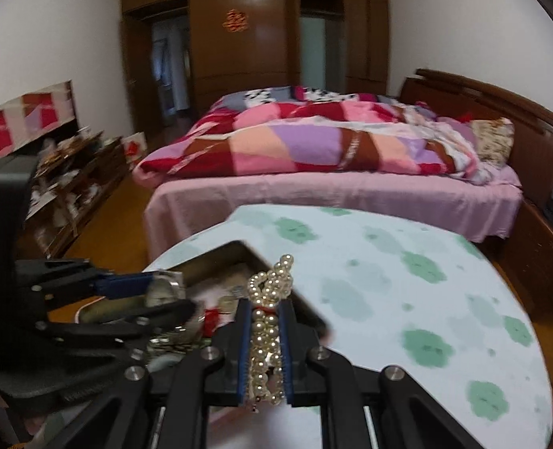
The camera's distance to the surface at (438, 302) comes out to 240 mm.
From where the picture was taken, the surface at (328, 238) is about 336 mm away.
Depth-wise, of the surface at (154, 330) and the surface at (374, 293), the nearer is the surface at (154, 330).
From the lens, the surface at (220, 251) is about 260 mm away.
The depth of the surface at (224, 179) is 817 mm.
